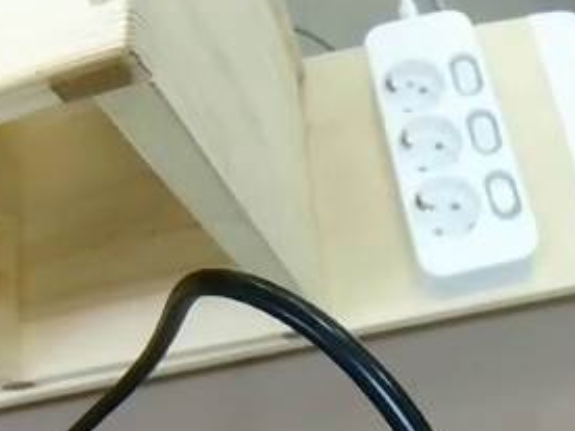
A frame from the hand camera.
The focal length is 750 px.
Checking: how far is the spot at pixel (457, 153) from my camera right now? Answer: 426 mm
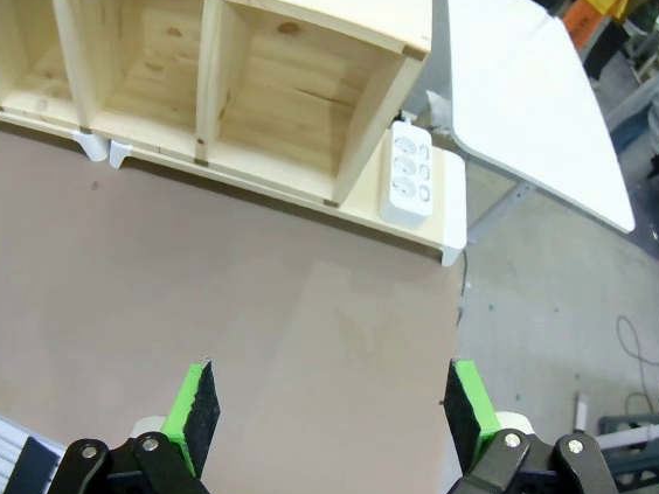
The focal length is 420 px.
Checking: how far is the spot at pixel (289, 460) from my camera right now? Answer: 476 mm
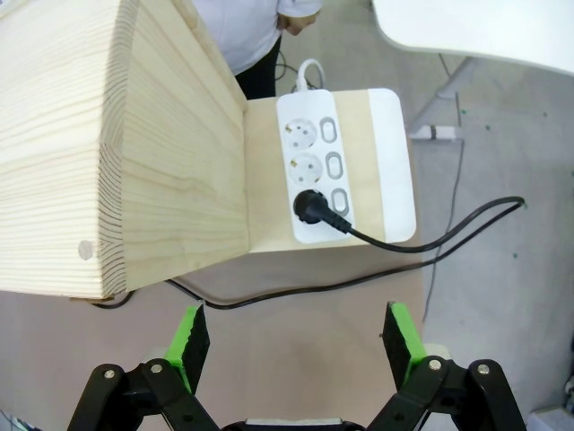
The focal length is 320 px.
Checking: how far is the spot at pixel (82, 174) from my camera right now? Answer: 114 mm
